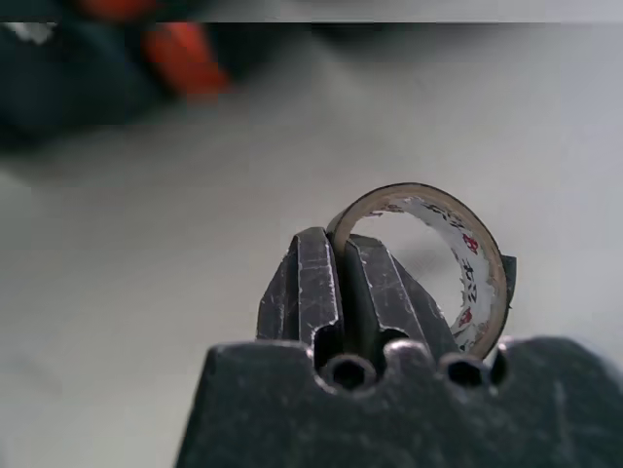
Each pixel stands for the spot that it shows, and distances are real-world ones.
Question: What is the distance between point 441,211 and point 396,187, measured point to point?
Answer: About 0.015 meters

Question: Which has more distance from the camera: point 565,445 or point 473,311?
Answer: Point 473,311

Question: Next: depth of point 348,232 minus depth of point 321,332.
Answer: About 0.031 meters

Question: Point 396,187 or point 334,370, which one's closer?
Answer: Point 334,370

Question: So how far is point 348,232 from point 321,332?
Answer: About 0.036 meters

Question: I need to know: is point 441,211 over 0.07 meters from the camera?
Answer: Yep

